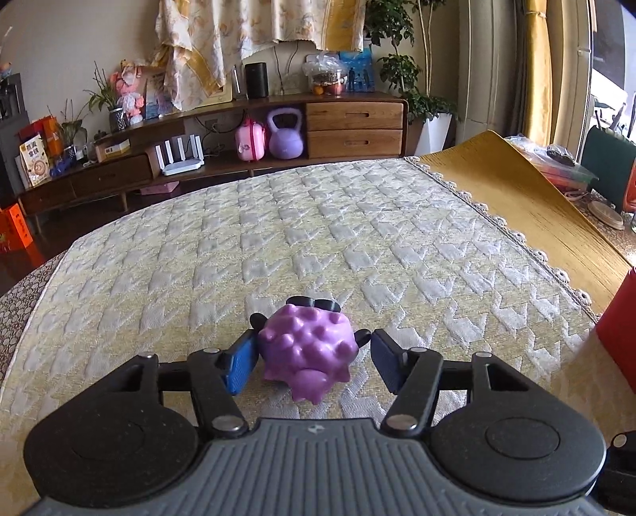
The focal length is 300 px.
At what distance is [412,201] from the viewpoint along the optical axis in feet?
1.100

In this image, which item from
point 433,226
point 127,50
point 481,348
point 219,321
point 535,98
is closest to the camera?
point 481,348

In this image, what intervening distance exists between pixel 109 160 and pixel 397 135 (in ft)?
5.120

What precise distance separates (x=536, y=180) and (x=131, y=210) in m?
1.832

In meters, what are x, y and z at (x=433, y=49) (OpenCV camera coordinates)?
(0.664, -1.212, 1.251)

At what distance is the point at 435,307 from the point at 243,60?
5.511 feet

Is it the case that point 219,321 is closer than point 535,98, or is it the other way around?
point 219,321

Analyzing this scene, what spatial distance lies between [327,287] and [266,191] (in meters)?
0.199

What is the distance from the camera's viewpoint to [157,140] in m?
1.387

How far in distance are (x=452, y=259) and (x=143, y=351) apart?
26.0 cm

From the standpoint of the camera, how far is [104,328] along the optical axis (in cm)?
19.3

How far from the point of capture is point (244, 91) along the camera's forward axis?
145.1 centimetres

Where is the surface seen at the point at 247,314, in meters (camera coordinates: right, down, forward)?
(-0.048, 0.036, 0.206)

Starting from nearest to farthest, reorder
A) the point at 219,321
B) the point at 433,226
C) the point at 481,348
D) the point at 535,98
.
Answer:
the point at 481,348, the point at 219,321, the point at 433,226, the point at 535,98

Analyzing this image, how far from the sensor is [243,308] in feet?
0.692

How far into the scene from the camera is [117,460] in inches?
1.56

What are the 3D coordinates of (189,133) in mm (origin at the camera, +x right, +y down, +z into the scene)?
(-724, -753, 1483)

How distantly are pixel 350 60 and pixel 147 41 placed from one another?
1.202m

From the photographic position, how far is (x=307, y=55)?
1371 millimetres

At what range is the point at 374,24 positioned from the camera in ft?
3.812

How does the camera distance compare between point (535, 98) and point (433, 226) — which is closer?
point (433, 226)

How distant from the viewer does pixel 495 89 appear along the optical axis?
1.177m

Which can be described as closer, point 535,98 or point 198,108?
point 535,98
